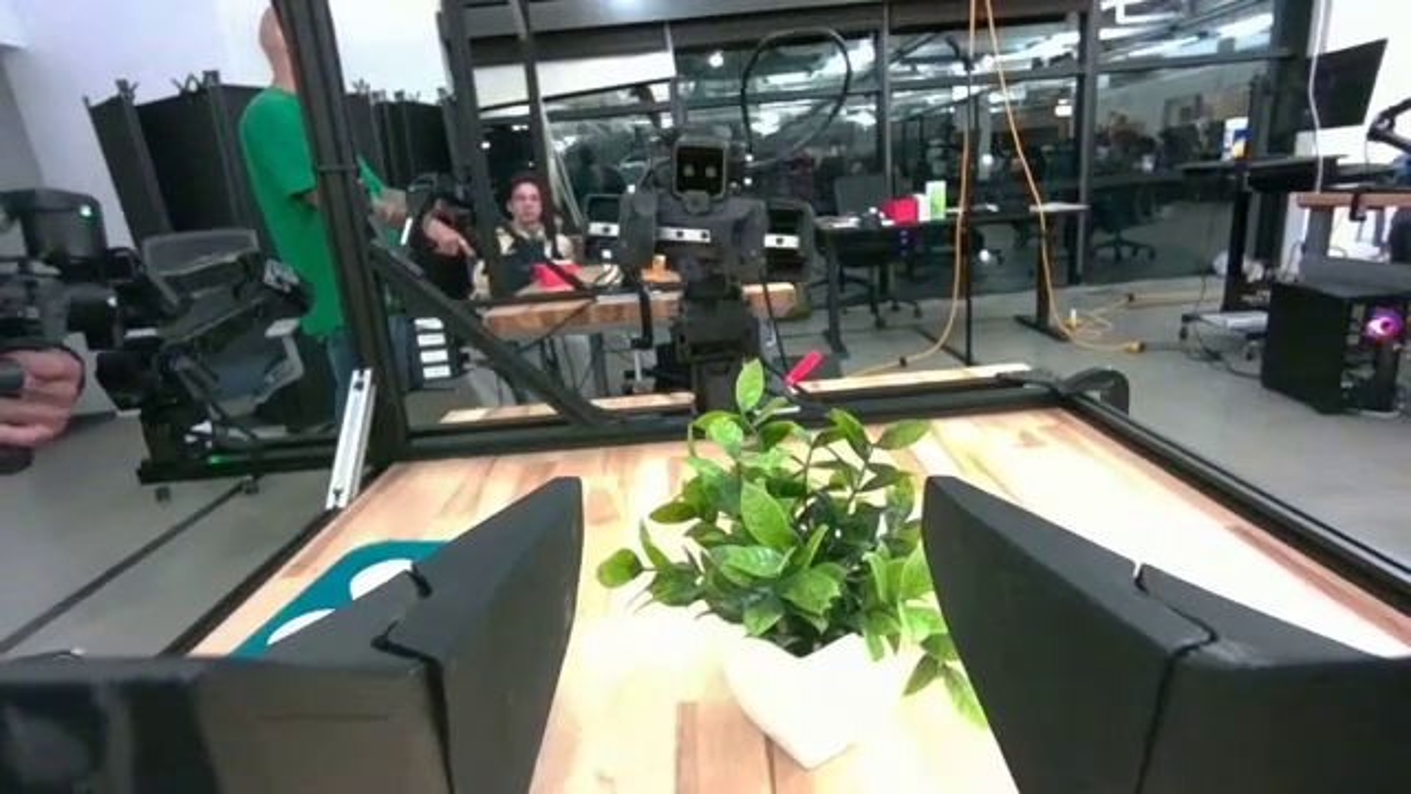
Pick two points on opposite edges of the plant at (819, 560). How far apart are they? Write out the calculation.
Physical span ≈ 10.9 cm
Endpoints: (787, 651), (866, 432)
Span in the image = √((866 - 787)² + (651 - 432)²) = 233 px
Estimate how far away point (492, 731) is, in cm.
7.0
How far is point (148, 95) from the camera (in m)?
3.477
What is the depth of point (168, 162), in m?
3.316
